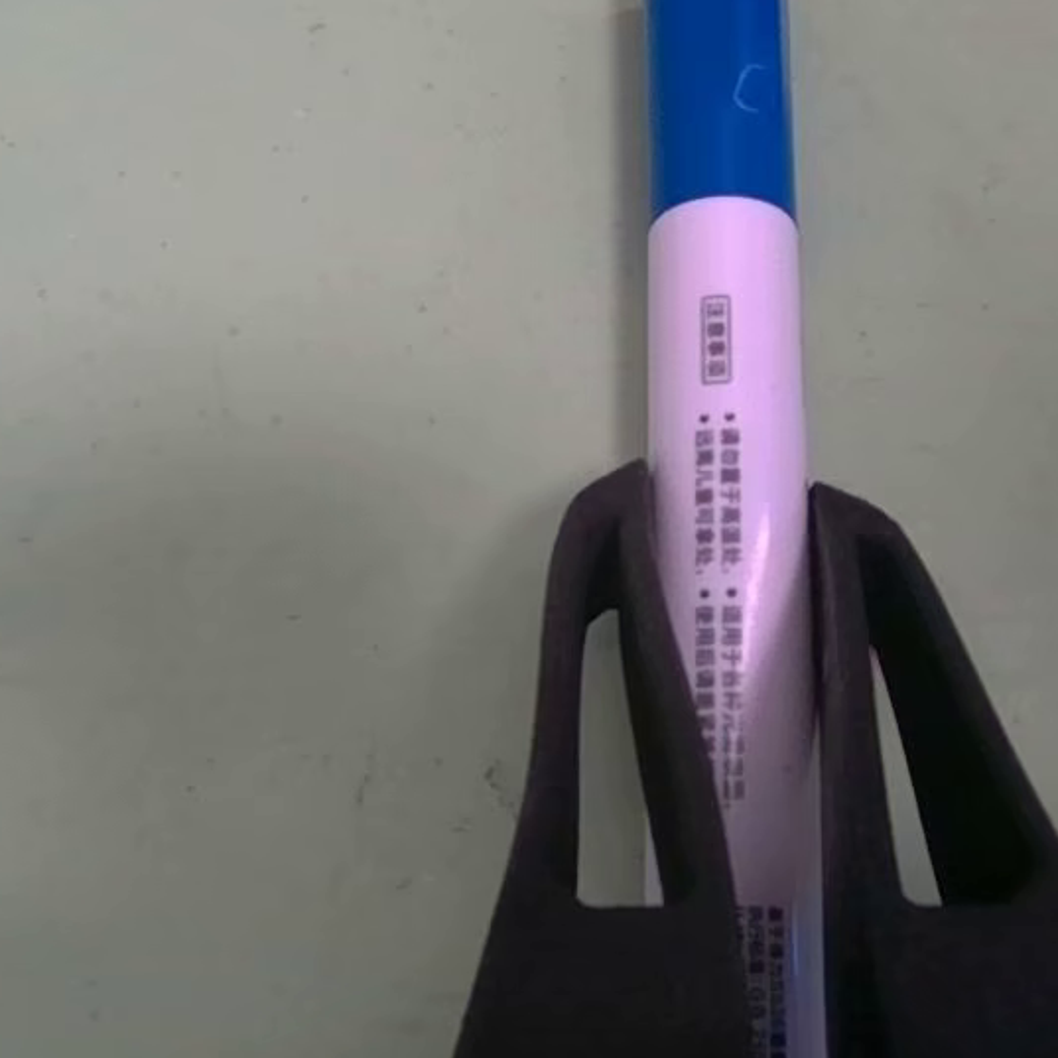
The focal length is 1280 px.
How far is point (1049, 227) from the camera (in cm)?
14.1
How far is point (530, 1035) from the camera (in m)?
0.073
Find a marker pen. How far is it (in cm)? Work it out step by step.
Location: (724, 211)
Opposite edges: (657, 506), (804, 501)
Apparent span = sqrt((804 - 657)**2 + (506 - 501)**2) = 147 px
Physical span ~ 1.3 cm
Depth = focal length * physical span / apparent span = 1280 * 1.3 / 147 = 11.3 cm
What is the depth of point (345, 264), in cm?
14.5
